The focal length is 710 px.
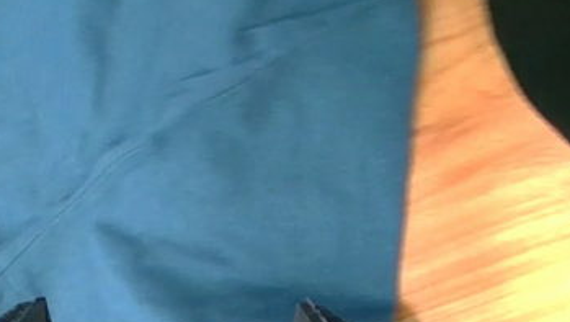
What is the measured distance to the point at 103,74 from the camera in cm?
26.4

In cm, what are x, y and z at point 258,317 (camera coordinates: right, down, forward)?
(-1.0, 6.0, 26.8)

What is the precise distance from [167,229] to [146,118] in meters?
0.05

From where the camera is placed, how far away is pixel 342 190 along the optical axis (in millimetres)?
253

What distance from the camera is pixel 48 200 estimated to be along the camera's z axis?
0.29 meters

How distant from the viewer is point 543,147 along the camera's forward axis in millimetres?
234

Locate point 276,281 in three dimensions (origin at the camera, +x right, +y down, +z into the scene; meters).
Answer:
(-0.004, 0.046, 0.267)

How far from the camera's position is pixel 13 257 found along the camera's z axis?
302 mm

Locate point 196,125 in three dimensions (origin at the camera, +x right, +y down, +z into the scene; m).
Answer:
(-0.033, -0.013, 0.257)

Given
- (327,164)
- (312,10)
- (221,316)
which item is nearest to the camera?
(312,10)

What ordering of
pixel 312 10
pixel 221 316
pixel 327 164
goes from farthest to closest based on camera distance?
1. pixel 221 316
2. pixel 327 164
3. pixel 312 10

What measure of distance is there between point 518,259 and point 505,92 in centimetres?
5.5

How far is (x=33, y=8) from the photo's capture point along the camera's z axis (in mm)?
268

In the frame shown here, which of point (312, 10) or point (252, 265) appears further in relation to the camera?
point (252, 265)

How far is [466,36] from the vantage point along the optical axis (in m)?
0.23

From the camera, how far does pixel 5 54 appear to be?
28.0cm

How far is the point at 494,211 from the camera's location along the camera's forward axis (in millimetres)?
242

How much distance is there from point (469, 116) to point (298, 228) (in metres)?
0.07

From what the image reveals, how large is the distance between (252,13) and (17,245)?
0.15 m

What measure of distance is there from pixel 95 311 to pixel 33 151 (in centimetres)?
7.5

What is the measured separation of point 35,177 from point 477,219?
17.7 cm

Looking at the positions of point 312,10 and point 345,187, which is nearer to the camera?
point 312,10
